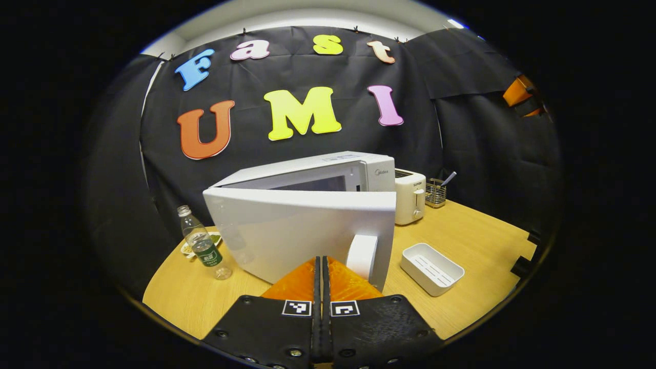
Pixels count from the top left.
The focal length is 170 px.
est. distance the microwave door at (x=303, y=233) to the white door handle at (x=361, y=254): 7.1 centimeters.
depth diff the spot at pixel (x=221, y=170) - the microwave door at (x=303, y=233): 47.9 centimeters.
nearer the camera, the spot at pixel (x=317, y=137) or the white door handle at (x=361, y=254): The white door handle at (x=361, y=254).
dist the spot at pixel (x=335, y=95) to the spot at pixel (x=238, y=159): 62.0 centimeters.
nearer of the spot at pixel (x=278, y=252) and the spot at pixel (x=327, y=295): The spot at pixel (x=327, y=295).
